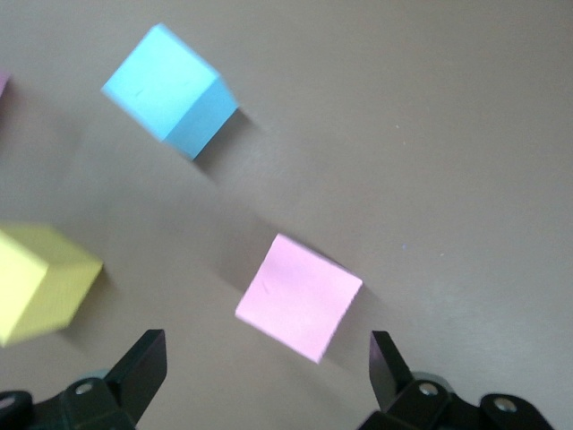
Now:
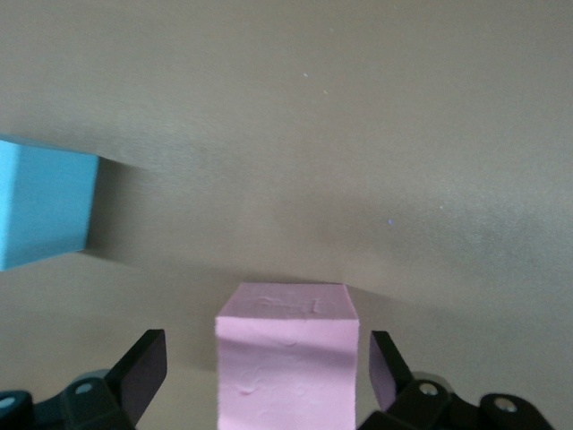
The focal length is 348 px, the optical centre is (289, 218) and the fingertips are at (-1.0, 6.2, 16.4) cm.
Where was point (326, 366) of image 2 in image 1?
[327, 300]
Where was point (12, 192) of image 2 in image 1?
[195, 101]
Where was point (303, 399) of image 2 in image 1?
[302, 315]
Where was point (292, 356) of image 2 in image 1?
[309, 284]
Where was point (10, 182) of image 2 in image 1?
[199, 94]
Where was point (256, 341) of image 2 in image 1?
[292, 263]
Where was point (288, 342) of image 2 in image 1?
[311, 274]
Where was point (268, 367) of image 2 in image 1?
[290, 283]
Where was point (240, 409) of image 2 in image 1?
[259, 300]
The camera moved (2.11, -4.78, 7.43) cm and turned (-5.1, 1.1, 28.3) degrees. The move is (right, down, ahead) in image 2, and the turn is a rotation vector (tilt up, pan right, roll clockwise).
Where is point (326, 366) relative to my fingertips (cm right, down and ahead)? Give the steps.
In image 1: (327, 300)
Lens distortion: small
Without the rotation = (327, 300) rotated by (5.1, -1.1, -28.3) degrees = (346, 243)
Shift in y = 243 - 366 = -123 px
Pixels from centre = 243 - 218 = 25 px
Depth = (focal length · move down - pixels from centre · move ahead) / shift = (348 · (-4.78) - 25 · 7.43) / (-123) = (-1663.44 - 185.75) / (-123) = -1849.19 / (-123) = 15.0 cm
Right of the camera = (x - centre x) · depth / focal length = (326 - 289) · 15.0 / 348 = 1.6 cm
Down from the camera = (y - centre y) · depth / focal length = (366 - 218) · 15.0 / 348 = 6.4 cm
Offset = (right, down, depth) - fingertips = (1.6, 6.4, 15.0) - (-1.0, 6.2, 16.4) = (2.6, 0.2, -1.4) cm
Between the fingers? maybe
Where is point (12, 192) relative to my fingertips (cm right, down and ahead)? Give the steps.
In image 1: (195, 101)
Lens distortion: small
Without the rotation = (195, 101) rotated by (5.1, -1.1, -28.3) degrees = (132, 129)
Shift in x = 132 - 12 = 120 px
Pixels from centre = 132 - 289 = -157 px
Depth = (focal length · move right - pixels from centre · move ahead) / shift = (348 · 2.11 - (-157) · 7.43) / 120 = (734.28 - (-1166.51)) / 120 = 1900.79 / 120 = 15.8 cm
Right of the camera = (x - centre x) · depth / focal length = (12 - 289) · 15.8 / 348 = -12.6 cm
Down from the camera = (y - centre y) · depth / focal length = (192 - 218) · 15.8 / 348 = -1.2 cm
Offset = (right, down, depth) - fingertips = (-12.6, -1.2, 15.8) - (-1.0, 6.2, 16.4) = (-11.6, -7.4, -0.6) cm
Between the fingers? no
